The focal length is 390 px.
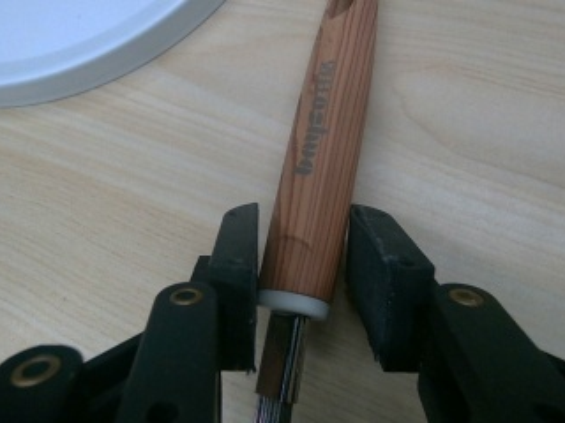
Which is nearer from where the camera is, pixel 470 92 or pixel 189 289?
pixel 189 289

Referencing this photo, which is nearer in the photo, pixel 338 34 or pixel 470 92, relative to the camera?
pixel 338 34

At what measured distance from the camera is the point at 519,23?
13.3cm

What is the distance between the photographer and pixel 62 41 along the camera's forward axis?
142mm

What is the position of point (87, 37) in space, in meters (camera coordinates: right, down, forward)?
(-0.073, -0.065, 0.141)

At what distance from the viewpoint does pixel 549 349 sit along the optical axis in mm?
103

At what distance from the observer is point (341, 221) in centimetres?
9.0

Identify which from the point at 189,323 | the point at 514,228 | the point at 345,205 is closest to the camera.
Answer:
the point at 189,323

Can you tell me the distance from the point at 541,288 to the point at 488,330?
0.062 m

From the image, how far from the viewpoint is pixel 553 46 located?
12.9cm

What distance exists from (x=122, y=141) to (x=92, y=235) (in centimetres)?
3.5

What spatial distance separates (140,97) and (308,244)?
0.097 m

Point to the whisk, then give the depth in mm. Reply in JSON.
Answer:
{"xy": [322, 166], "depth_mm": 90}

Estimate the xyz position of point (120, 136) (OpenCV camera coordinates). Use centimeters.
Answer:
(-5.9, -2.8, 13.9)

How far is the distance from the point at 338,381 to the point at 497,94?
0.103m

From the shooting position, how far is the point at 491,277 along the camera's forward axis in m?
0.110

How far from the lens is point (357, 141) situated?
0.314 feet

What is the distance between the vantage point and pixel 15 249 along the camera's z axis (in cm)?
13.1
